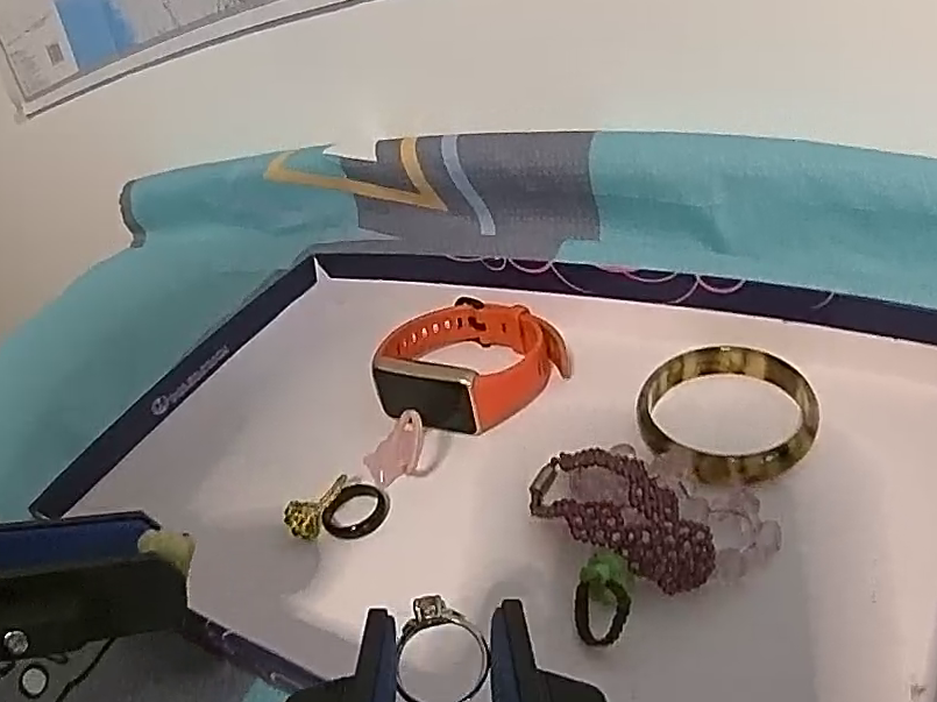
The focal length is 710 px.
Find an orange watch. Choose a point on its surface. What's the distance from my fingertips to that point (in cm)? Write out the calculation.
Where the fingertips would meet: pixel (443, 649), depth ≈ 12.9 cm
Orange watch: pixel (449, 397), depth ≈ 24.4 cm
Ahead = object depth − fingertip depth = 24.4 − 12.9 = 11.5 cm
Right of the fingertips ≈ 0.3 cm
Down from the fingertips ≈ -5.5 cm
Total distance = √(ahead² + right² + down²) = √(11.5² + 0.3² + (-5.5)²) = 12.8 cm
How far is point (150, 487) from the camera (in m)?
0.27
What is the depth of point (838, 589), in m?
0.17
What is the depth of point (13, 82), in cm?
58.7
